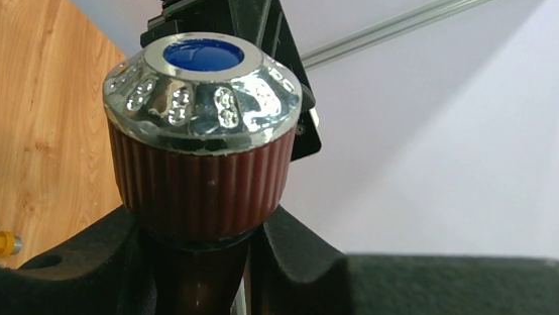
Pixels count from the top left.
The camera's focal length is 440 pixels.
### I'm curious how wide the ribbed knob @ <201, 96> is.
A: 23 centimetres
B: 12 centimetres
C: 3 centimetres
D: 6 centimetres
C

### Please tell me the depth of the ribbed knob @ <201, 96> as seen from the camera.
A: 7 centimetres
B: 1 centimetre
C: 4 centimetres
D: 2 centimetres
A

